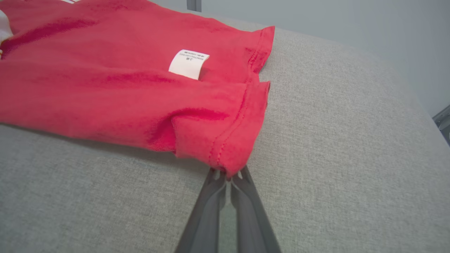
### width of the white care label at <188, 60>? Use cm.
The width of the white care label at <188, 60> is 2.3 cm.

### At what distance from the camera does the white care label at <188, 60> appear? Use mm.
From the lens, the white care label at <188, 60> is about 139 mm away.

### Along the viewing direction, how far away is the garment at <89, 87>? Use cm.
The camera sees the garment at <89, 87> at a depth of 13.6 cm.

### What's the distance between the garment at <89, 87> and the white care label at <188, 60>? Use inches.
Straight-line distance, the garment at <89, 87> to the white care label at <188, 60>: 3.2 in.

